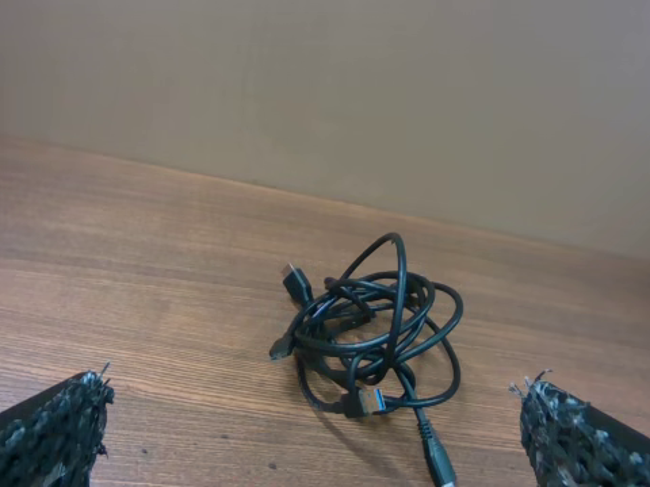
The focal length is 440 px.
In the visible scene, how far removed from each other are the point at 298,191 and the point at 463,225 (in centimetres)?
25.0

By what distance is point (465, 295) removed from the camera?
0.482 meters

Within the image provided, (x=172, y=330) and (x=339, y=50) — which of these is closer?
(x=172, y=330)

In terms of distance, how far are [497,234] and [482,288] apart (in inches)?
7.15

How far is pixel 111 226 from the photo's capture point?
0.442 m

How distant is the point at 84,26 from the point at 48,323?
39.0 cm

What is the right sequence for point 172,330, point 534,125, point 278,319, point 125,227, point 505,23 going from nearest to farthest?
point 172,330
point 278,319
point 125,227
point 505,23
point 534,125

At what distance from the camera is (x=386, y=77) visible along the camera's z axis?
557 millimetres

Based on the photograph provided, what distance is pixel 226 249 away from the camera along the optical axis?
0.453 metres

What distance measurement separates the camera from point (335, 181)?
2.054 ft

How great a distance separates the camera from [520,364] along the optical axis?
1.313 ft

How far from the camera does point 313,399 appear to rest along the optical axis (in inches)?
12.18

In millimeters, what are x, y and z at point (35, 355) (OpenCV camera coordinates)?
(-194, 75, 289)

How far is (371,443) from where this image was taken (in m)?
0.291

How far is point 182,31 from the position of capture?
526 mm

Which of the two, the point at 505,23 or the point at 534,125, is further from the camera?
the point at 534,125

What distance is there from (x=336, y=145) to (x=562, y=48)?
30.4 centimetres

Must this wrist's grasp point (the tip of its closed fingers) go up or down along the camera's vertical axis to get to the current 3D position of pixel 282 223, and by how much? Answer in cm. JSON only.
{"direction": "up", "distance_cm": 5.8}

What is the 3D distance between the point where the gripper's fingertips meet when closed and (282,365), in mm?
246

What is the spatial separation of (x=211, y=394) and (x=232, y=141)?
1.268ft

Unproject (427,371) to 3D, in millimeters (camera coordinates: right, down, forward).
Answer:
(85, 106, 365)

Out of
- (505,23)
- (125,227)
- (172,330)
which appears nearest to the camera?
(172,330)

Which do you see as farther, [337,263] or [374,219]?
[374,219]

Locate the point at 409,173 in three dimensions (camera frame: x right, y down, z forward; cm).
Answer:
(11.9, -9.8, 62.1)

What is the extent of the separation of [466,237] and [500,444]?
0.347 metres

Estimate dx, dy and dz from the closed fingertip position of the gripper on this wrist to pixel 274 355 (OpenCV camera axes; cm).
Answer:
(-3.5, 4.8, 22.7)

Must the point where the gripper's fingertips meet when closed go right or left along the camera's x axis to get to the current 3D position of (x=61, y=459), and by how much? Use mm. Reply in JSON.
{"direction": "left", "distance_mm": 48}
